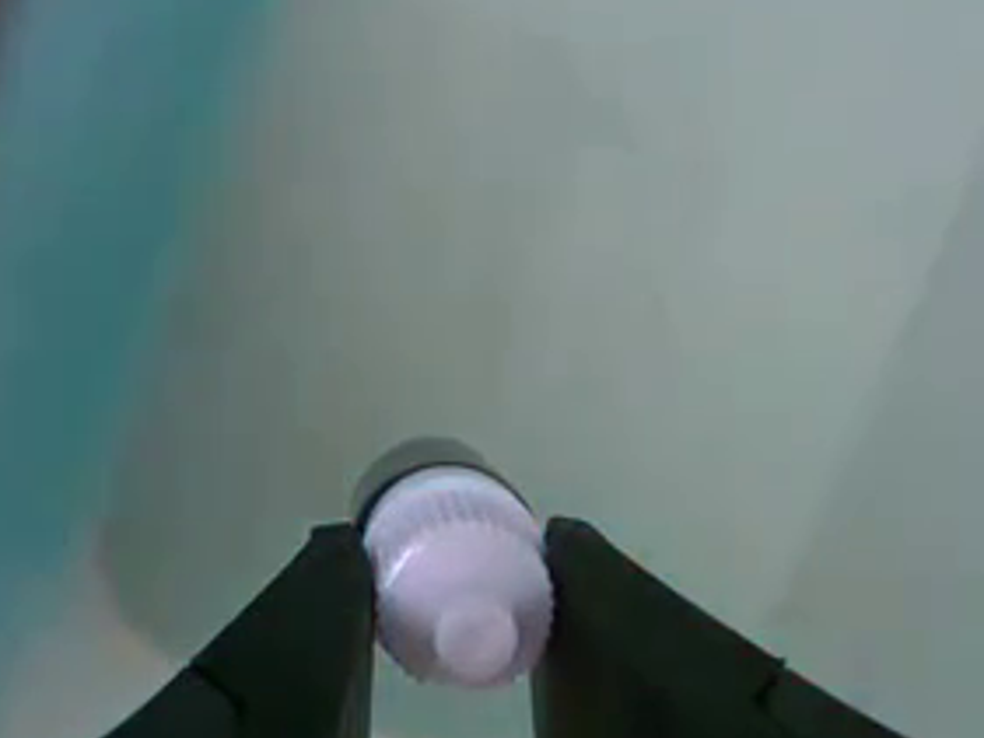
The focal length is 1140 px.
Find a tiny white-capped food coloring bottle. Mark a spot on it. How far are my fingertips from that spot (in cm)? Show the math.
Where the fingertips would meet: pixel (458, 572), depth ≈ 11.0 cm
Tiny white-capped food coloring bottle: pixel (446, 575), depth ≈ 9.2 cm
Ahead = object depth - fingertip depth = 9.2 - 11.0 = -1.8 cm
Right of the fingertips ≈ -0.3 cm
Down from the fingertips ≈ -0.3 cm
Straight-line distance = √(ahead² + right² + down²) = √((-1.8)² + (-0.3)² + (-0.3)²) = 1.8 cm
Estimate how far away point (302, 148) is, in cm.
13.8
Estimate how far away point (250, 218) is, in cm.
13.8
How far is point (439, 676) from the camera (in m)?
0.093
